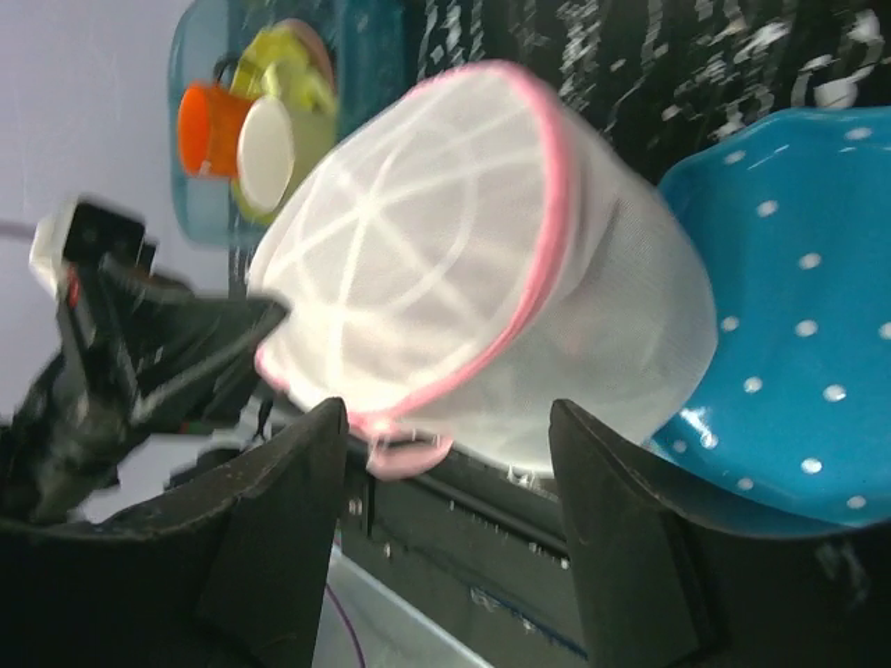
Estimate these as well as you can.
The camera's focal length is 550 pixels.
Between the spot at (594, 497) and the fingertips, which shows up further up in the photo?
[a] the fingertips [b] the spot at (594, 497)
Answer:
a
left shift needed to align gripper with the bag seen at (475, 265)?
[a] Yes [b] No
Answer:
b
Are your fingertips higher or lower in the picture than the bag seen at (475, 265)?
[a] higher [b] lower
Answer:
b
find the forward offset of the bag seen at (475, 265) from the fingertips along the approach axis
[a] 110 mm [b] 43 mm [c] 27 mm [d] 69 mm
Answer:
d
